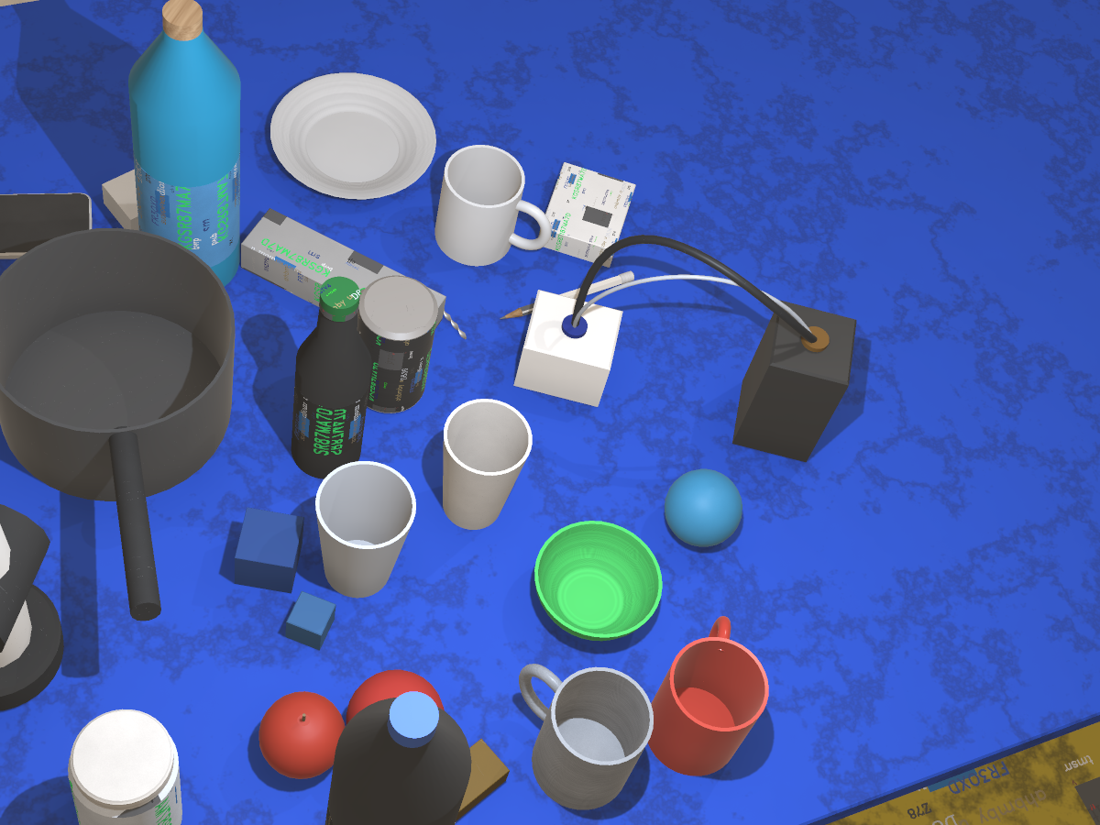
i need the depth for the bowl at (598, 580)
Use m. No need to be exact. 1.4
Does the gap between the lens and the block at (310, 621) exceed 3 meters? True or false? False
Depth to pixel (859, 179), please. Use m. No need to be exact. 1.7
